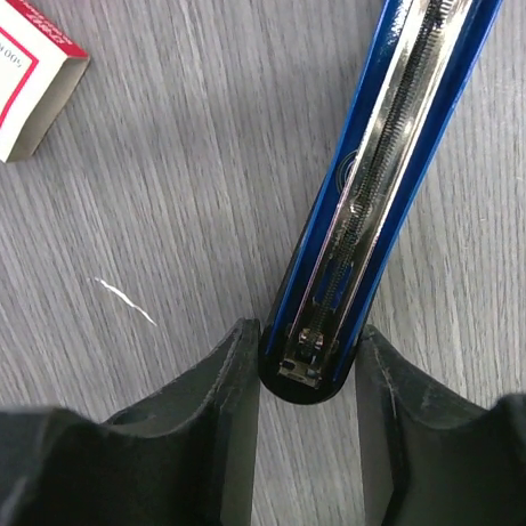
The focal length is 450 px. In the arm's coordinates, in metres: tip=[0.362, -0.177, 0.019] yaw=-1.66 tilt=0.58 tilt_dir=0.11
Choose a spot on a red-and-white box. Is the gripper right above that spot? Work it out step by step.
Red-and-white box: at (18, 69)
Spot straight below the gripper: (308, 331)
Offset right in the picture ≈ -0.078 m
Offset up in the picture ≈ 0.079 m
Picture right, in the arm's axes = (cos(yaw), sin(yaw)) = (cos(-1.66), sin(-1.66)) = (-0.089, -0.996)
Picture up, in the arm's axes = (-sin(yaw), cos(yaw)) = (0.996, -0.089)
Move = offset right × picture right + offset up × picture up = -0.078 × (-0.089, -0.996) + 0.079 × (0.996, -0.089) = (0.086, 0.071) m
Target = tip + move = (0.362, -0.177) + (0.086, 0.071) = (0.448, -0.106) m
Distance to move = √(0.086² + 0.071²) = 0.112 m
Lined up (within 0.02 m)? 0.112 ≥ 0.02, so no
